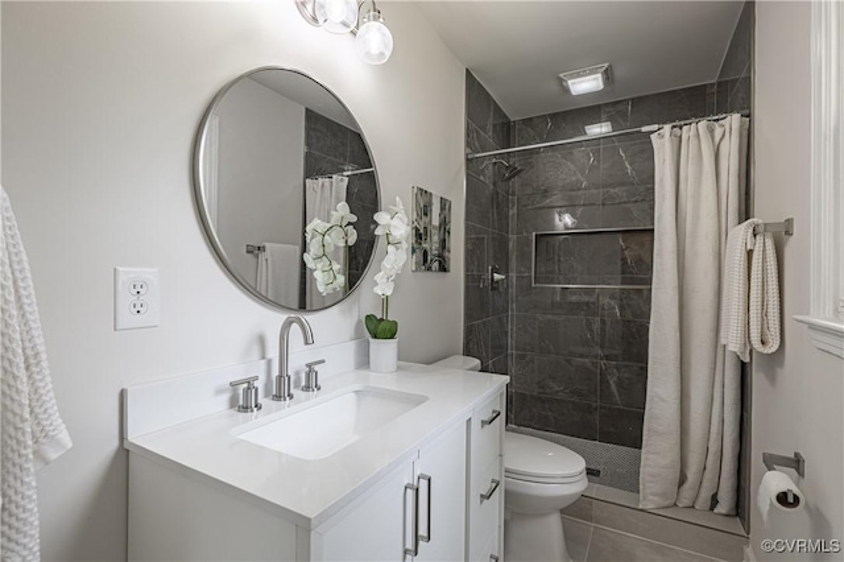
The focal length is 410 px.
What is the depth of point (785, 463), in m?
1.176
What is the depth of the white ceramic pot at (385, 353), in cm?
145.9
